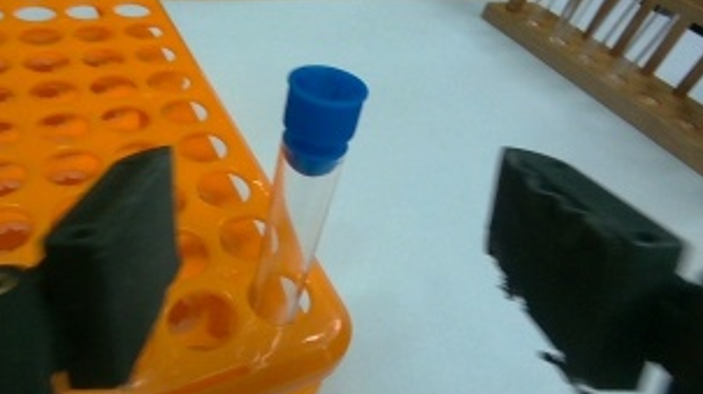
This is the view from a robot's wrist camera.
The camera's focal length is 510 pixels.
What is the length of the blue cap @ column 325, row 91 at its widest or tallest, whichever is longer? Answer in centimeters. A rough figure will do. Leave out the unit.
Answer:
2
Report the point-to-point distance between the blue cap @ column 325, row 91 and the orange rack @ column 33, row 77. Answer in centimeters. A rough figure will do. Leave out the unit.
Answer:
15
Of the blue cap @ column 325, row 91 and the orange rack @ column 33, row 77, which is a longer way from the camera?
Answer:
orange rack
